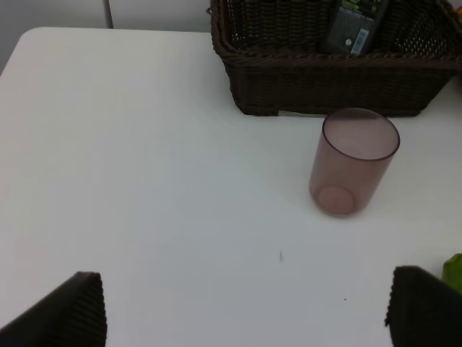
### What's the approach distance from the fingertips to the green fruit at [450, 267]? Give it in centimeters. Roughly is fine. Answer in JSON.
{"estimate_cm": 22}

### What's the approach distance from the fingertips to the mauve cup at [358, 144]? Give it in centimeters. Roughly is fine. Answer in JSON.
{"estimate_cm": 30}

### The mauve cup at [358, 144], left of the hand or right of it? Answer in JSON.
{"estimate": "right"}

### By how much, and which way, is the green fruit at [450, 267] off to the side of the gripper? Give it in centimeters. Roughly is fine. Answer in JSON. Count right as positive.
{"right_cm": 19}

